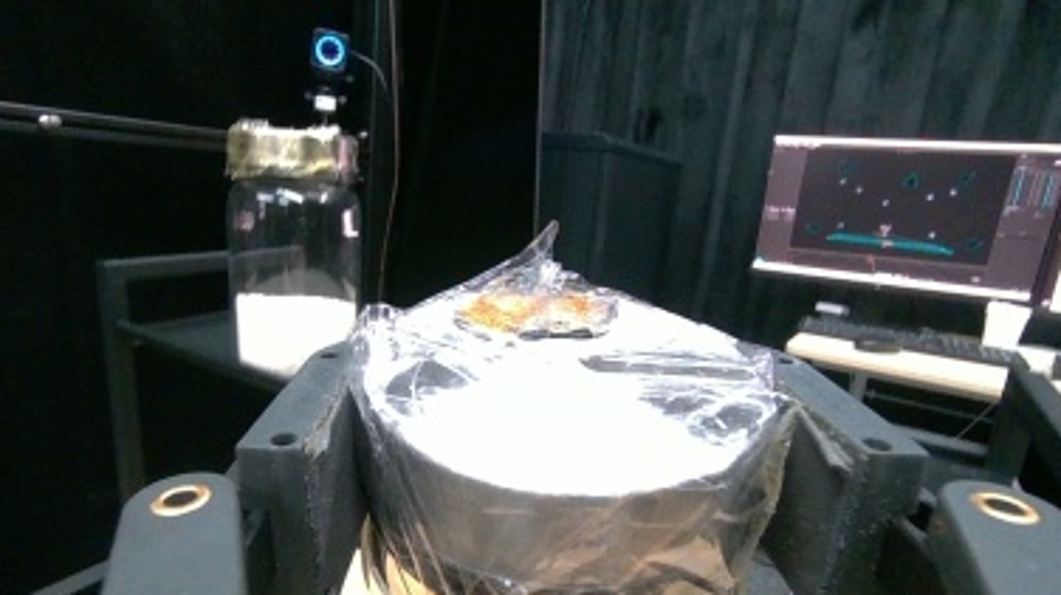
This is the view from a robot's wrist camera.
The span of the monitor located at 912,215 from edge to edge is 37.7 cm.
